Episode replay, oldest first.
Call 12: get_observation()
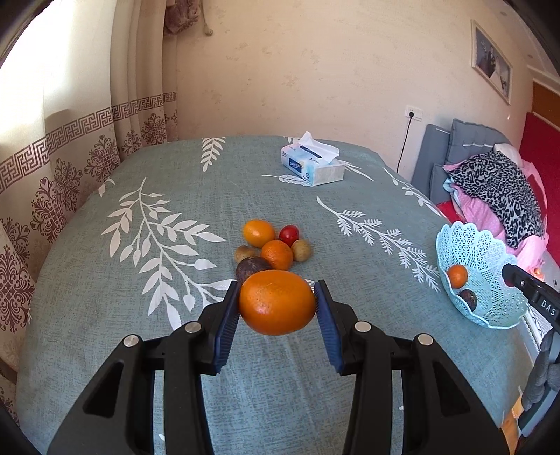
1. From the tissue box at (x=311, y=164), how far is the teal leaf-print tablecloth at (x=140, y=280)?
about 14.3 inches
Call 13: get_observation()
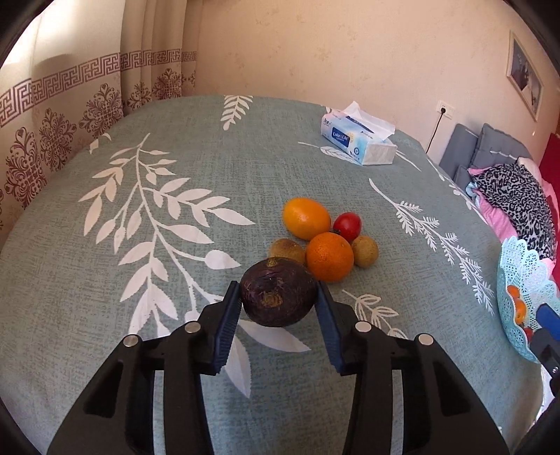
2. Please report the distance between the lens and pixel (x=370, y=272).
about 7.3 inches
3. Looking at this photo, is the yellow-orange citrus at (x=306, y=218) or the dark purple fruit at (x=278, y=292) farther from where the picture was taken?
the yellow-orange citrus
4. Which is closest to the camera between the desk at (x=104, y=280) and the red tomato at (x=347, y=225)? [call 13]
the desk
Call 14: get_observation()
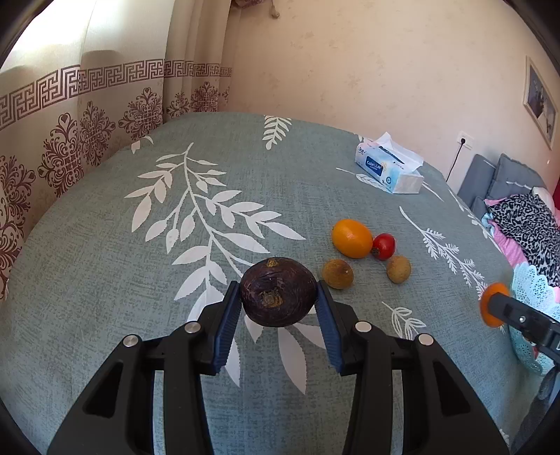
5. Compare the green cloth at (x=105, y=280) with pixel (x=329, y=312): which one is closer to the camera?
pixel (x=329, y=312)
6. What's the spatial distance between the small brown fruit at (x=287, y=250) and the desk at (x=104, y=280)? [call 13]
about 6.1 inches
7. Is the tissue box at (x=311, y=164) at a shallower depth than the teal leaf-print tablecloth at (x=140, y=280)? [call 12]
no
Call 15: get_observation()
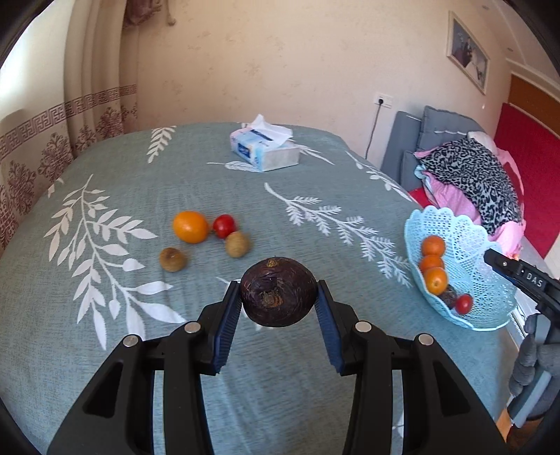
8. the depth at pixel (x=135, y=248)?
about 8.7 inches
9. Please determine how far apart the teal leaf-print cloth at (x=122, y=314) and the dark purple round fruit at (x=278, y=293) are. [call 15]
about 6.6 inches
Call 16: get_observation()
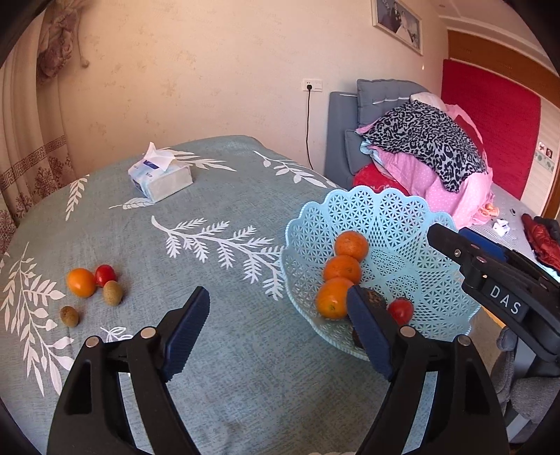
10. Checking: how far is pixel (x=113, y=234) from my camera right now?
about 10.7 inches
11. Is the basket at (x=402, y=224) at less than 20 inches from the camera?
yes
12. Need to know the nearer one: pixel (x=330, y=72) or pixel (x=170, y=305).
pixel (x=170, y=305)
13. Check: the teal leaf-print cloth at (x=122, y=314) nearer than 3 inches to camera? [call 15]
no
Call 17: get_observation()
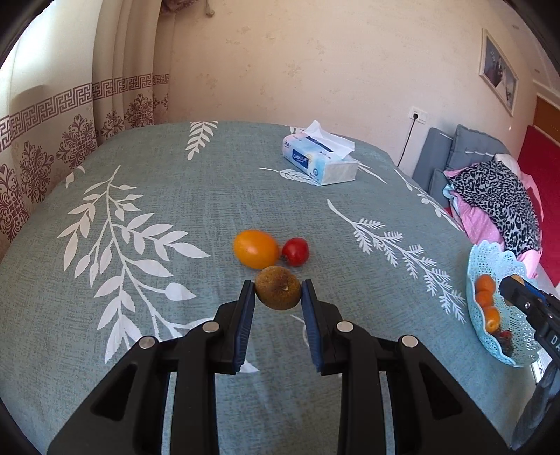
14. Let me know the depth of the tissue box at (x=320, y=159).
about 13.1 inches
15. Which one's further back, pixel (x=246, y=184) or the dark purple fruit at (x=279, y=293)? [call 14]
pixel (x=246, y=184)
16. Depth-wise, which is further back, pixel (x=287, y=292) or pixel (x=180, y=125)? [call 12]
pixel (x=180, y=125)
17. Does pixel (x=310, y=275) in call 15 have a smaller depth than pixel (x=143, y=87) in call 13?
yes
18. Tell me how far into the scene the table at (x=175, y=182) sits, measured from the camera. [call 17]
about 11.6 inches
